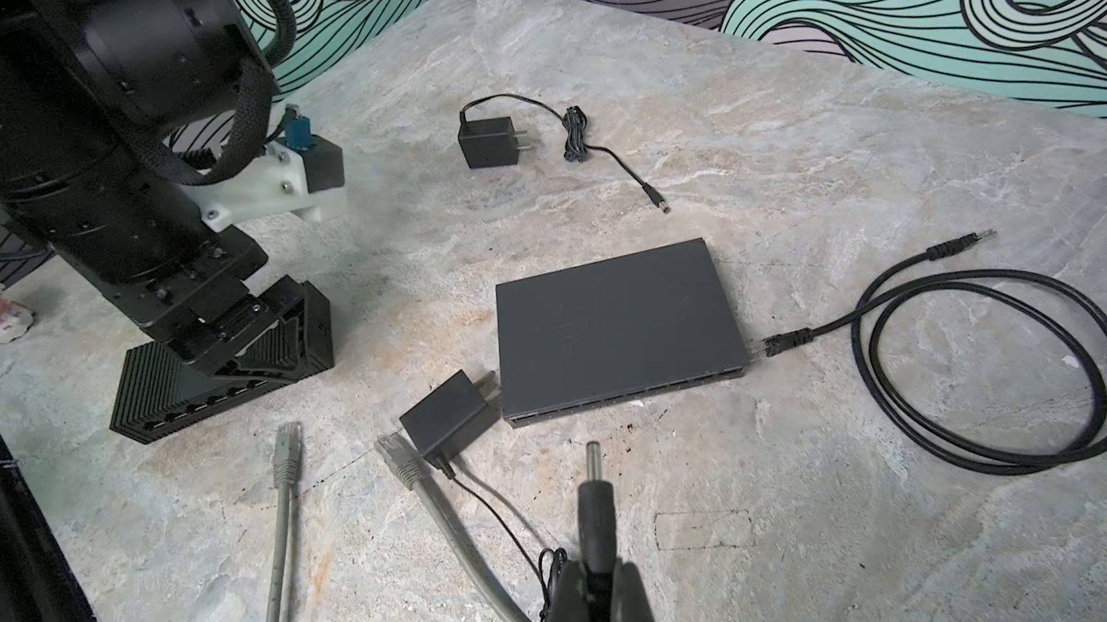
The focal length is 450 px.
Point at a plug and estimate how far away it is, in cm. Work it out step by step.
Location: (489, 139)
Edge pixels: (459, 144), (517, 141)
Span in the image = √((517 - 459)² + (144 - 141)²) = 58 px
Real span ≈ 5.5 cm
Depth = focal length × real span / span in the image = 450 × 5.5 / 58 = 42.7 cm
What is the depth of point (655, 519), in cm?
26.7
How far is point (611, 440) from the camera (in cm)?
29.6
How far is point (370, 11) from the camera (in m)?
0.657
